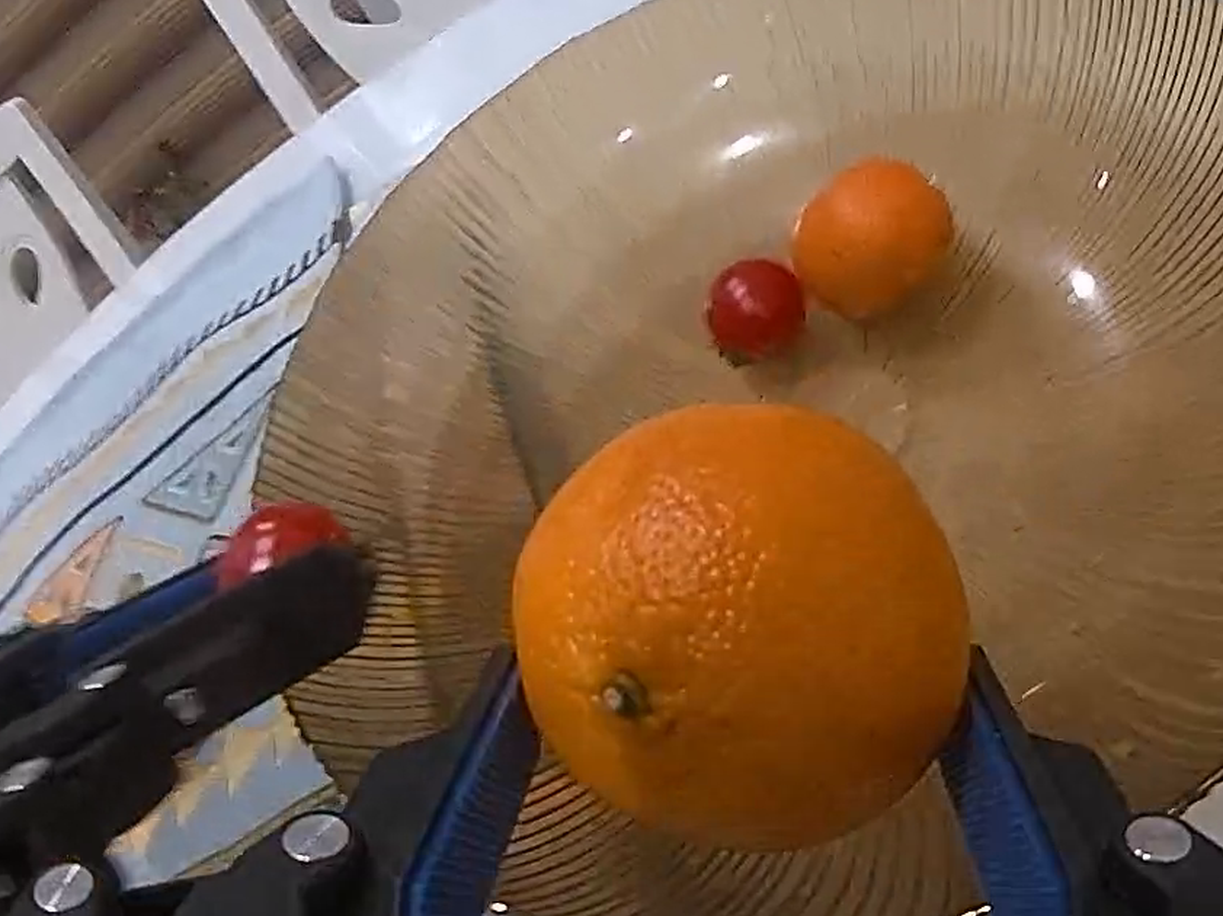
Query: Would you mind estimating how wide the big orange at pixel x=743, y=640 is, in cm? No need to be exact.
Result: 5cm
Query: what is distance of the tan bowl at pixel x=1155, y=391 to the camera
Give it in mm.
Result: 199mm
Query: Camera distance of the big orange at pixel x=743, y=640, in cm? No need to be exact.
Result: 9cm
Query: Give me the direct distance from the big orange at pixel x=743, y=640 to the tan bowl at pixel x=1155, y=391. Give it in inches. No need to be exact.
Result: 6in
